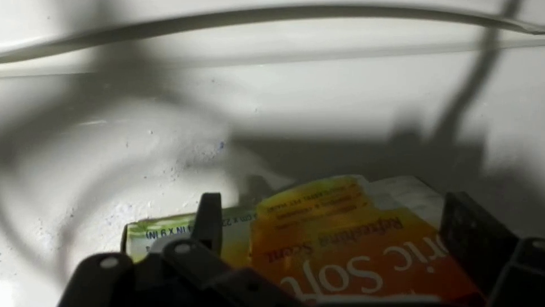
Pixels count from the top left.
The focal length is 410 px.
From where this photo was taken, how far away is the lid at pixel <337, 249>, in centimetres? Roughly 17.5 cm.
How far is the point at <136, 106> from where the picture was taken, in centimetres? It's roughly 20.6 cm from the lens.
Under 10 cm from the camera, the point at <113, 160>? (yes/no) No.
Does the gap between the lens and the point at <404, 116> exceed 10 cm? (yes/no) Yes.
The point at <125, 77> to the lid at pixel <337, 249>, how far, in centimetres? Roughly 13.0 cm.
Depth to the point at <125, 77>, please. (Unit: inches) Roughly 8.0 in from the viewpoint.
